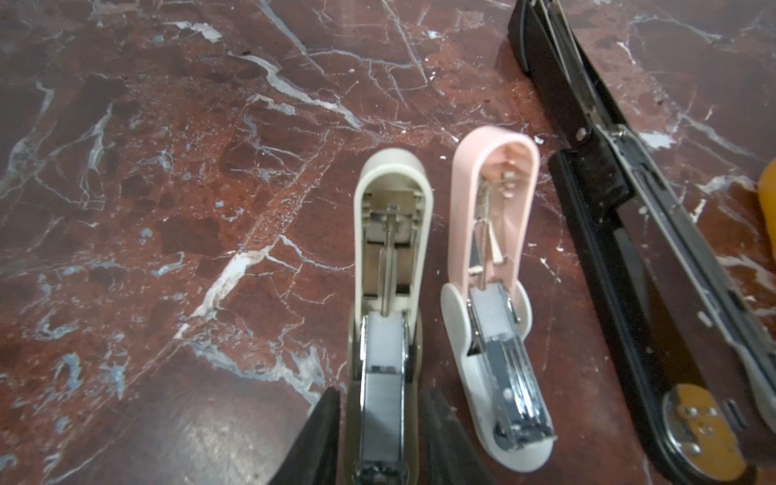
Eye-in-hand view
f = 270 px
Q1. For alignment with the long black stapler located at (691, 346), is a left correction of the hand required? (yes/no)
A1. No

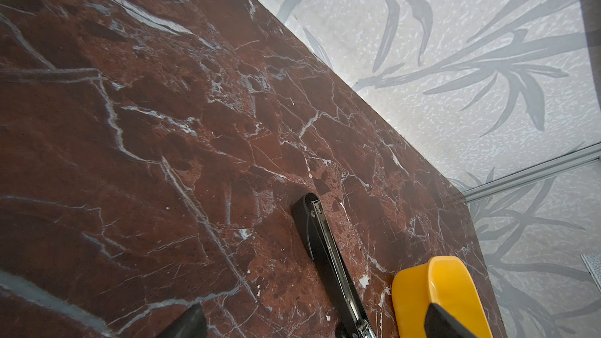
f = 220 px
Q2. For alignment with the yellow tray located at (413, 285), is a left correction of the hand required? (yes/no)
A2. No

